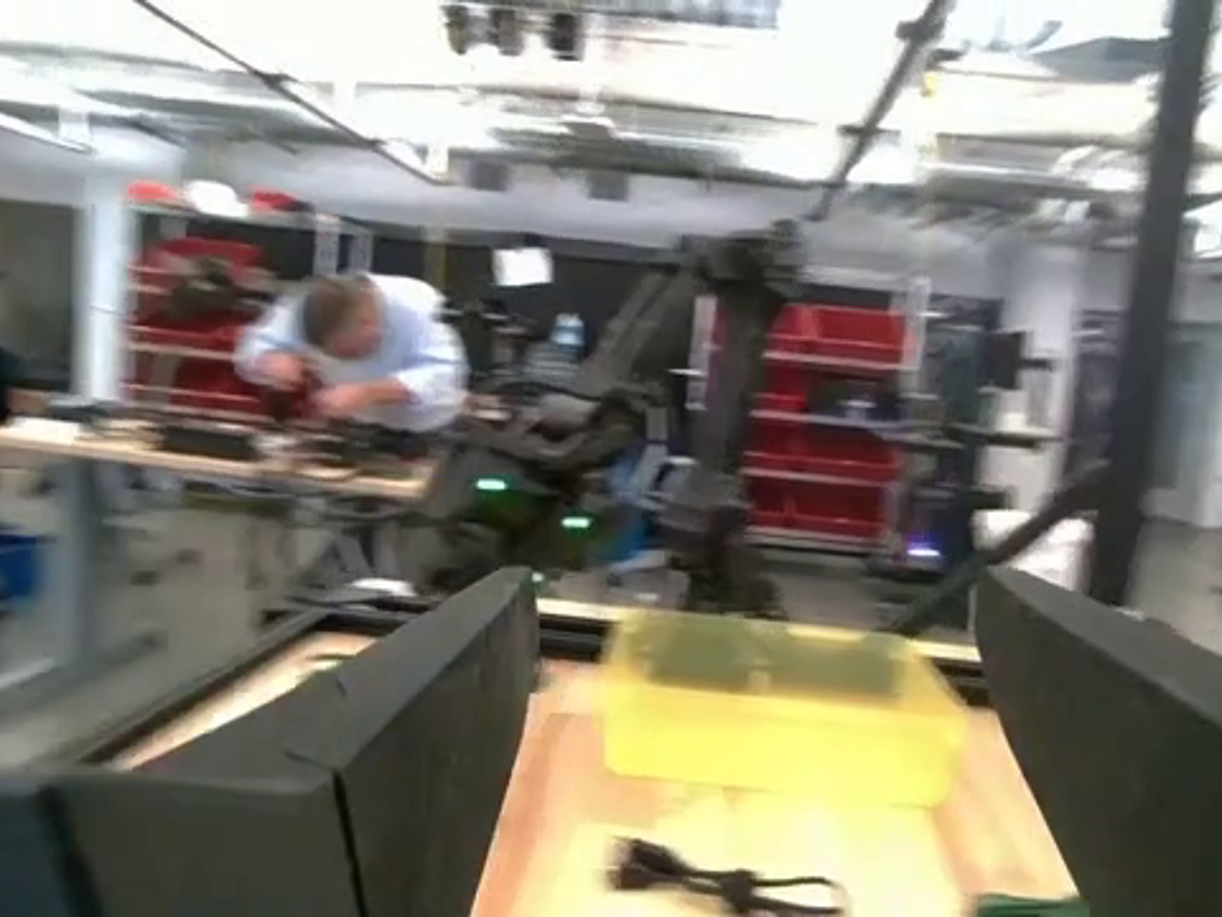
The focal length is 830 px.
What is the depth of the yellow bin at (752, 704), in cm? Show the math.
Actual size ≈ 24.6 cm
Edges: (603, 686), (962, 730)
Size in pixels = sqrt((962 - 603)^2 + (730 - 686)^2) = 362 px
Distance = focal length * actual size / size in pixels = 830 * 24.6 / 362 = 56.4 cm
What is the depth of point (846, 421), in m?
4.58
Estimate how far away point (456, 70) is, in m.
4.57
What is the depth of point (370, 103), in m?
4.89
